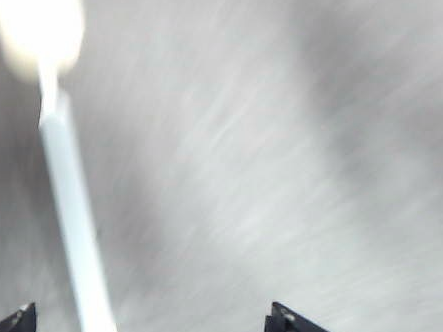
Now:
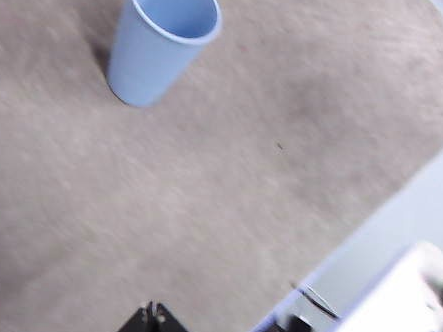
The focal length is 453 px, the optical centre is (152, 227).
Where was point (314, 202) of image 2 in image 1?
out of view
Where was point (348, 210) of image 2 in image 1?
out of view
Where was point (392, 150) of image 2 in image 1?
out of view
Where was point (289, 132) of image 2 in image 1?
out of view
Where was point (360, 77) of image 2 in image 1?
out of view
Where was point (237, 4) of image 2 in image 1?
out of view
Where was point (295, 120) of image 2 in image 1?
out of view
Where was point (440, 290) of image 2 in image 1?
out of view
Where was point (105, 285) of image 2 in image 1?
out of view
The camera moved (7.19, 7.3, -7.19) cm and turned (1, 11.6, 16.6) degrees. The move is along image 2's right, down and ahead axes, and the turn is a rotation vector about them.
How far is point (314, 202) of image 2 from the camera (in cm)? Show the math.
Match in image 1: out of view, so can't triangulate
Depth by eye ~ 50.7 cm
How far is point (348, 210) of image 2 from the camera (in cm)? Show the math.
Match in image 1: out of view, so can't triangulate
Depth by eye ~ 52.1 cm
